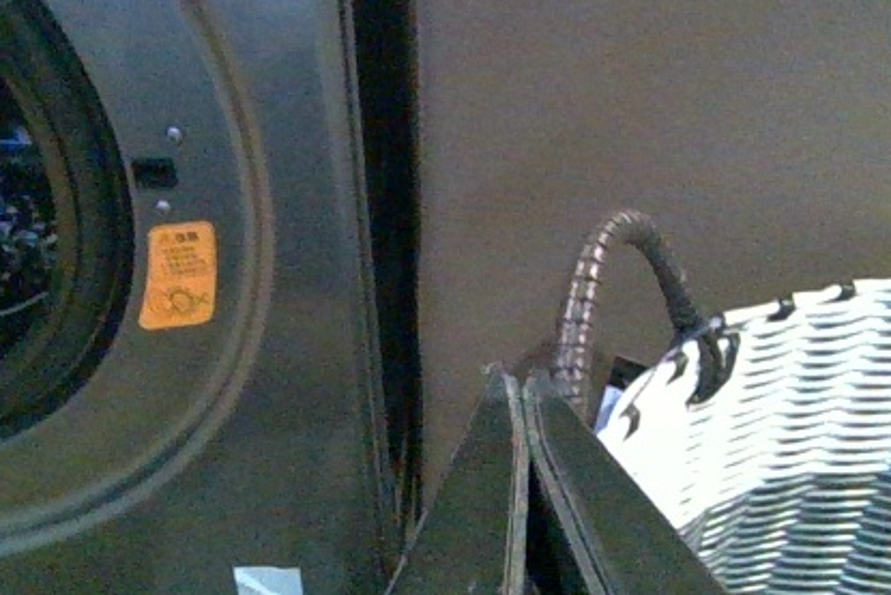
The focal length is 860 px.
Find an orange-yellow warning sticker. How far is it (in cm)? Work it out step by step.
Pixel: (179, 295)
Edge pixels: (149, 276), (215, 276)
Apparent size = 215 − 149 = 66 px
True size ≈ 3.3 cm
Distance = focal length × true size / apparent size = 860 × 3.3 / 66 = 43.0 cm
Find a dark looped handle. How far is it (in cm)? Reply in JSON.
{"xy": [627, 226], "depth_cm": 27.4}
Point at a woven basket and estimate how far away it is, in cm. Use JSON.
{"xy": [885, 462], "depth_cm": 43.0}
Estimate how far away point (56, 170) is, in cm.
38.4
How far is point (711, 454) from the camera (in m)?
0.383
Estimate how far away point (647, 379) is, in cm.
31.9
